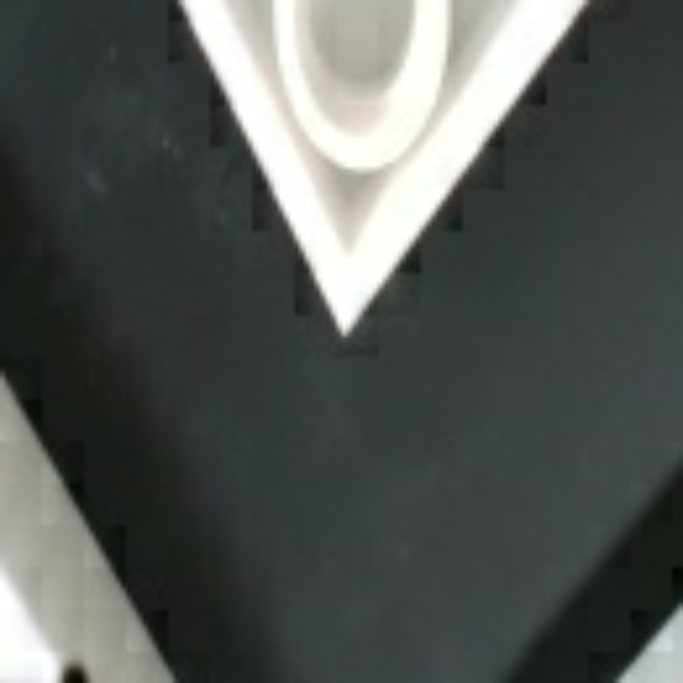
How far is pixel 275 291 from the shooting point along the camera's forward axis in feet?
0.629

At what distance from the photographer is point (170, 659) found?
0.209m

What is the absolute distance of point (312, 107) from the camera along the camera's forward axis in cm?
15.1

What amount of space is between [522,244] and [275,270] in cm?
5.7

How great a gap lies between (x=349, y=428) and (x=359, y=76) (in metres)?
0.047

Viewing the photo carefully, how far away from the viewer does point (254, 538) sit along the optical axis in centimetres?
20.3

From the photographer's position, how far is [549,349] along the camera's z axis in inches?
7.59

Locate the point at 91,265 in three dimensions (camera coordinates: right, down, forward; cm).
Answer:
(-5.6, -1.0, 19.1)

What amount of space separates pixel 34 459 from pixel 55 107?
0.044 metres

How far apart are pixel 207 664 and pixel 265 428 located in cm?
3.8

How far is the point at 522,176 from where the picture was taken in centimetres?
18.5

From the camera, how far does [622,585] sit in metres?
0.204

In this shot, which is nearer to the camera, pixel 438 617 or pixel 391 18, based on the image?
pixel 391 18

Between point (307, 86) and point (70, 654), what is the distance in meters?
0.085

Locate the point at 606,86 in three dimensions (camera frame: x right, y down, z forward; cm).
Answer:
(5.9, -3.2, 18.1)

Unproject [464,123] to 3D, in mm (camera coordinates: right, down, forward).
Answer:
(23, -23, 151)

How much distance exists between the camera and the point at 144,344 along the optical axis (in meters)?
0.195

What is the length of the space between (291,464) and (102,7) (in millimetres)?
72

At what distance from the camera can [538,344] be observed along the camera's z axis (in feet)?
0.632
